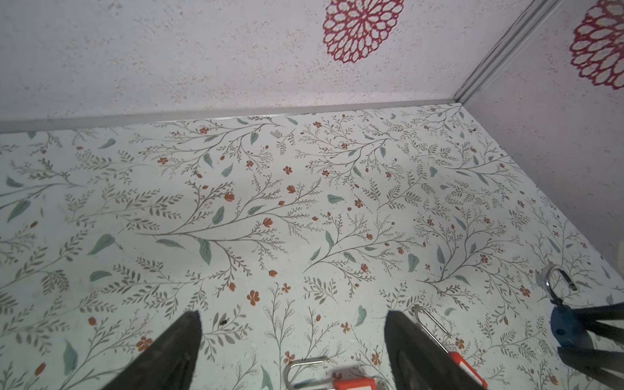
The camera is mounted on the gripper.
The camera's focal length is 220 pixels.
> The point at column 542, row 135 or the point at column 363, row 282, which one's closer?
point at column 363, row 282
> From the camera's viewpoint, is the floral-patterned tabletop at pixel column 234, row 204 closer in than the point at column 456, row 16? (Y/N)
Y
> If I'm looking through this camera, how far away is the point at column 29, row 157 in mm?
297
